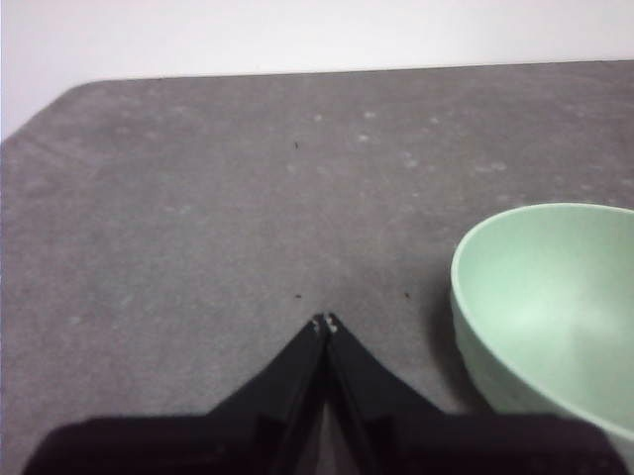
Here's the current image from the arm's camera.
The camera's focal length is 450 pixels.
- Straight-line distance, point (438, 359) to point (490, 38), in inches? No need to be exact. Number only.
= 25
- For this image, determine the depth of point (375, 46). (Unit: inches) No need to be exact. Number only.
= 29
- Find the distance between point (171, 409) and point (456, 73). (Unit: inches) No need to be exact. Number only.
= 26
